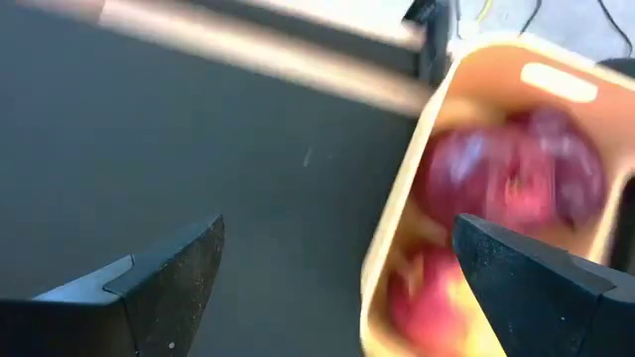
Question: How far is the red fruit seen at column 511, row 178 located from the spot at column 136, row 89 (mm)?
Answer: about 298 millimeters

Question: So which is further, the spot at column 341, row 227 or the red fruit seen at column 511, row 178?
Answer: the spot at column 341, row 227

Question: Taking depth into account, what's the distance between the spot at column 284, row 63 and the spot at column 201, row 328 (mm)?
Answer: about 232 millimeters

Question: I want to know how far the spot at column 412, row 299 is from the spot at column 341, row 227. Measure in mm.
Answer: about 80 millimeters

